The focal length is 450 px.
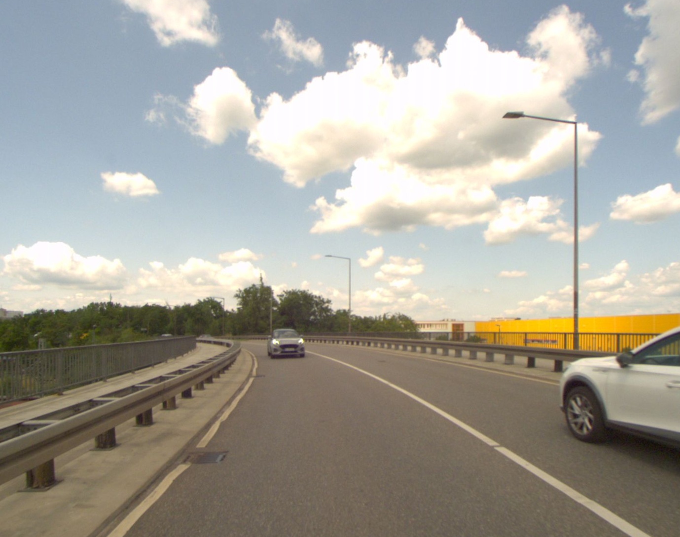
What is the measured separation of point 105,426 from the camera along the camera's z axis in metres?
4.51

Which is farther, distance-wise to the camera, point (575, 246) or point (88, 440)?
point (575, 246)

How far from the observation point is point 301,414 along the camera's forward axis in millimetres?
8257

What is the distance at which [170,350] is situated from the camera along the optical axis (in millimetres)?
19003

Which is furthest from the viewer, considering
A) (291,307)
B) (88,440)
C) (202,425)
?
(291,307)

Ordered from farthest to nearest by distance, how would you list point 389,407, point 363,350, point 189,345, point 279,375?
1. point 363,350
2. point 189,345
3. point 279,375
4. point 389,407

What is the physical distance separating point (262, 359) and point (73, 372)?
46.4 ft

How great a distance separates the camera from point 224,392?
10911 millimetres

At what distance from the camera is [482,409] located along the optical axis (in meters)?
8.30

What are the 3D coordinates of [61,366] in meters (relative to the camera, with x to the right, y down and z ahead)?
(-5.97, 2.08, 9.22)

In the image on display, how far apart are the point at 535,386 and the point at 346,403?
5.04 metres

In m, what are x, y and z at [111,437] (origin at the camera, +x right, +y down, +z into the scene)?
(-2.52, 1.85, 4.68)

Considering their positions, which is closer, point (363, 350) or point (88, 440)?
point (88, 440)

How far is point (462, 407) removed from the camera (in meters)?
8.59

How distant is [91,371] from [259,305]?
68341mm

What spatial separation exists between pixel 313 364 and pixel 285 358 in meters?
4.74

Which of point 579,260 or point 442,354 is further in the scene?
point 442,354

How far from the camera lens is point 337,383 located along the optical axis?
12.6 metres

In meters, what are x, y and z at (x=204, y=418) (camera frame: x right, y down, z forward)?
(-2.46, 2.71, 7.77)

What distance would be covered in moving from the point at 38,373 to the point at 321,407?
18.3 ft

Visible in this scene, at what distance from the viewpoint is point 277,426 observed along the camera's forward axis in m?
7.31

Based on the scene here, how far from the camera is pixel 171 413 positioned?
7587 millimetres

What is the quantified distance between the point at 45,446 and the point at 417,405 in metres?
6.81
